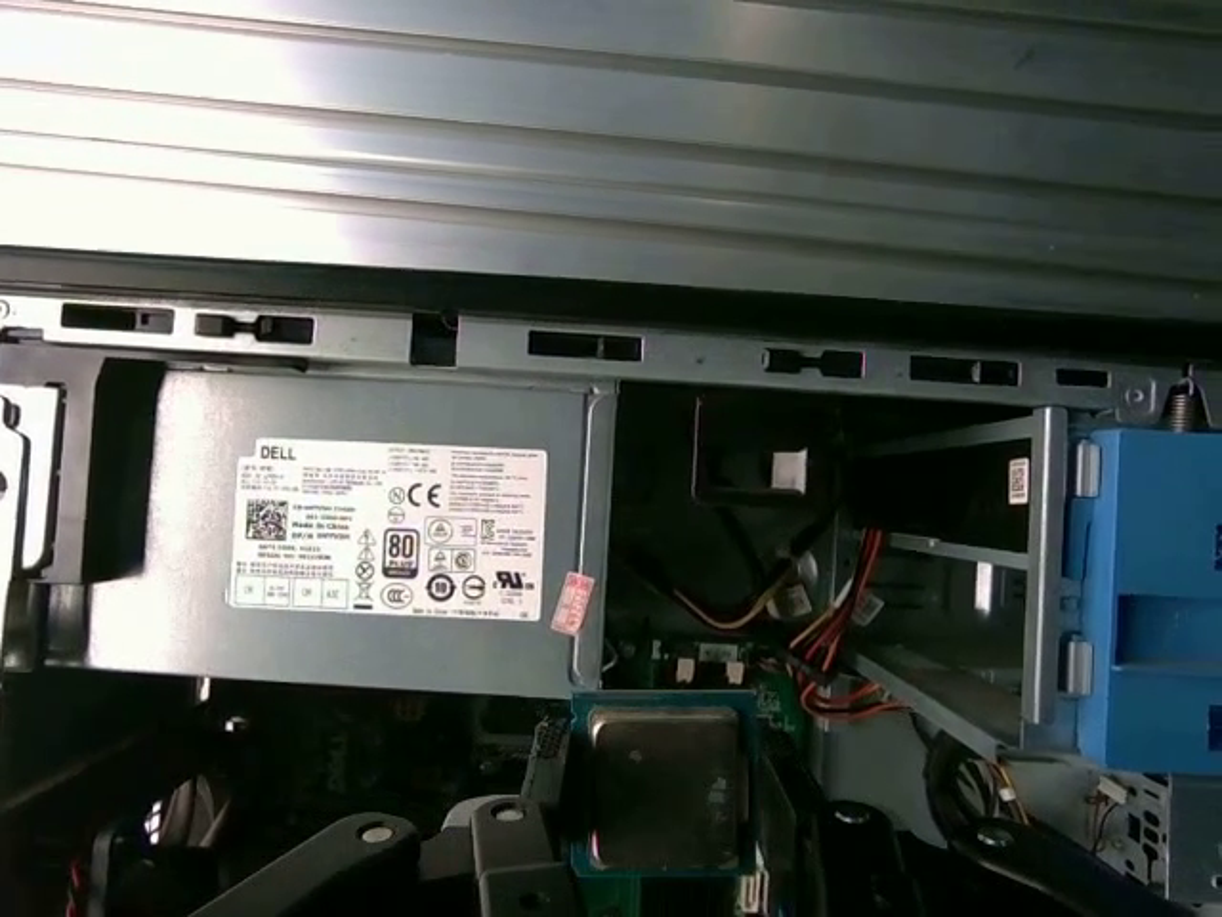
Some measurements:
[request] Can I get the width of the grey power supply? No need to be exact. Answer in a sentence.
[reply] To grasp the grey power supply, the gripper must open about 8cm.
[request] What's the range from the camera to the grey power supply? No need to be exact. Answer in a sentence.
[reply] The grey power supply has a depth from the camera of 19cm.
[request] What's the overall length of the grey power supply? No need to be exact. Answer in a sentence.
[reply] The longest measurement of the grey power supply is around 11cm.
